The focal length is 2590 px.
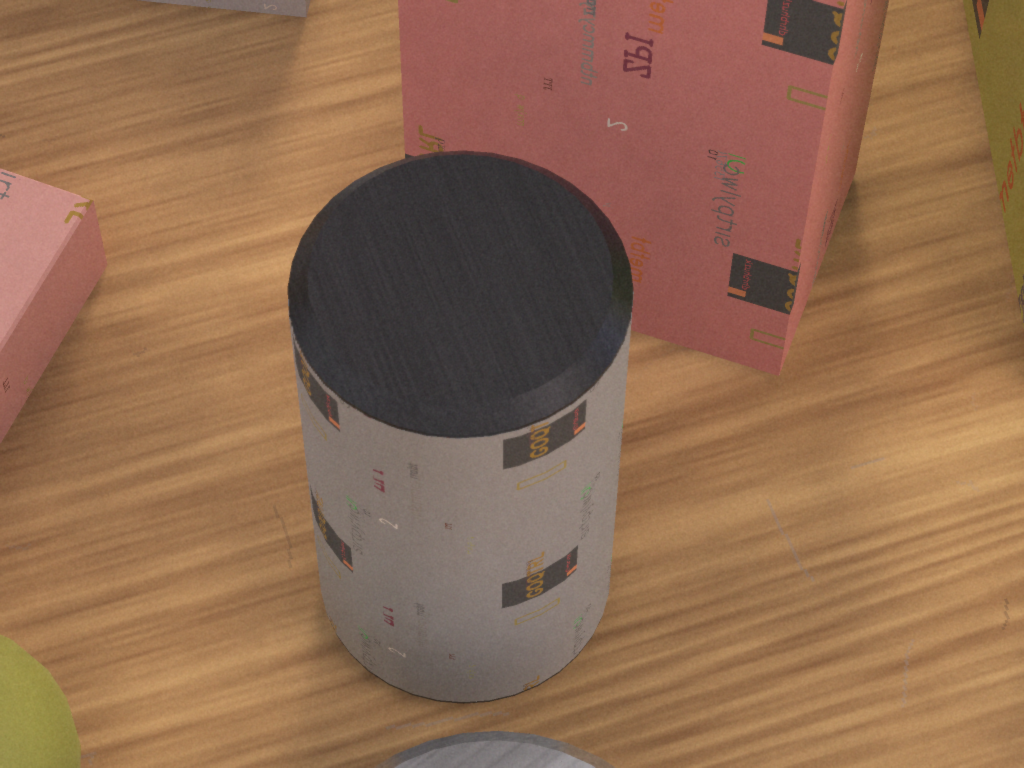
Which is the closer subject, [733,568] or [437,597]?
[437,597]

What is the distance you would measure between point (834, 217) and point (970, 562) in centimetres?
9.5

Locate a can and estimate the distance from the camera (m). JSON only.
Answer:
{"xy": [462, 418], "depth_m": 0.475}

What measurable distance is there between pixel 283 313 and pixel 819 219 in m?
0.13

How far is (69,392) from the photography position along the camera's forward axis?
619 mm

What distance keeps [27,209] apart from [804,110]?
0.629ft

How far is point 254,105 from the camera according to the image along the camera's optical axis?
26.25 inches

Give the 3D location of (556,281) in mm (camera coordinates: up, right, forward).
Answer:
(19, 8, 489)

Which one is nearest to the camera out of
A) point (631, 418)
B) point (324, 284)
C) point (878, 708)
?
point (324, 284)

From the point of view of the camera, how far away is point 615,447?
1.707 feet

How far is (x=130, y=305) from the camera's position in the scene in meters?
0.63

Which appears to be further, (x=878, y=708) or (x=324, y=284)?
(x=878, y=708)

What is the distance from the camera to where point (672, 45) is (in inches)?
21.14

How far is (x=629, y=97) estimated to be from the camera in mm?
556

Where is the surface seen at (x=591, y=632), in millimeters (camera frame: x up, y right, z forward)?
(-56, 18, 578)

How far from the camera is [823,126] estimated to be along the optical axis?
54.3 cm

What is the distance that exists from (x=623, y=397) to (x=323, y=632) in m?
0.11

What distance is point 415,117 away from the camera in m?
0.59
